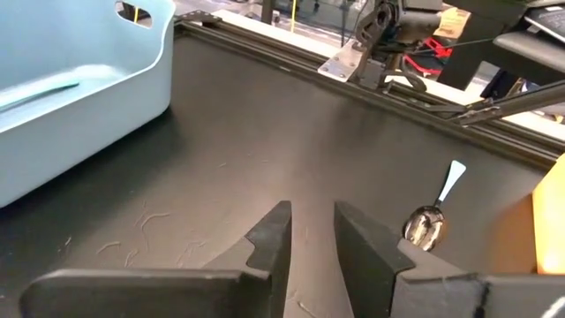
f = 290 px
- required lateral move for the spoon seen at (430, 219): Right
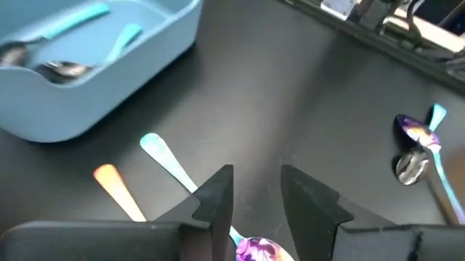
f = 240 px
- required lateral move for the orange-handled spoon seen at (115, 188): Left
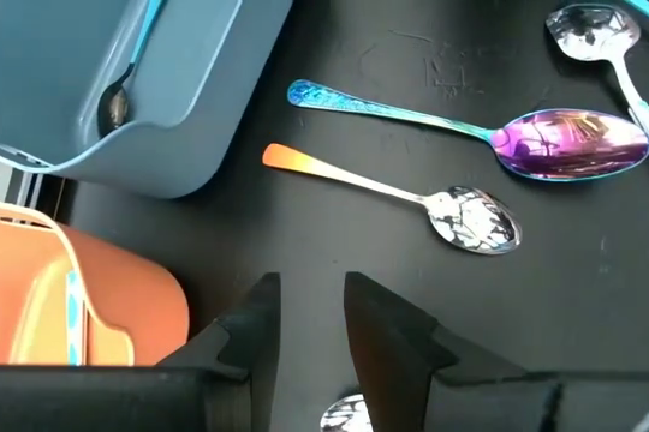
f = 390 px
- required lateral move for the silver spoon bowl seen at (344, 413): Right
